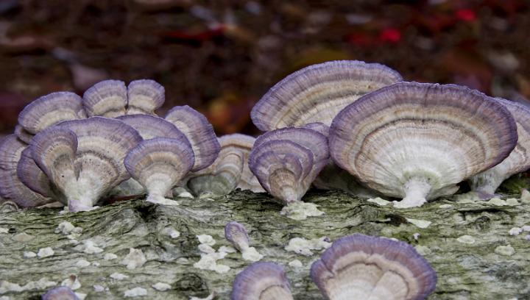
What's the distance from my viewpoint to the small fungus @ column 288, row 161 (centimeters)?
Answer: It's roughly 28.3 centimeters from the lens.
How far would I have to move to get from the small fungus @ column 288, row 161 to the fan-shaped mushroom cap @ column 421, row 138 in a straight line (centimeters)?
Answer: That's roughly 3.9 centimeters.
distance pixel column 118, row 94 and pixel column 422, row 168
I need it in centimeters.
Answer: Estimated: 9.9 centimeters.
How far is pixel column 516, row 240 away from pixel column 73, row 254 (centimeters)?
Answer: My estimate is 11.7 centimeters.
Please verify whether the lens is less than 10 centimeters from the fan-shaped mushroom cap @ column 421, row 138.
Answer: nope
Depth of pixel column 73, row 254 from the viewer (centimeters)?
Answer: Estimated at 26.2 centimeters.
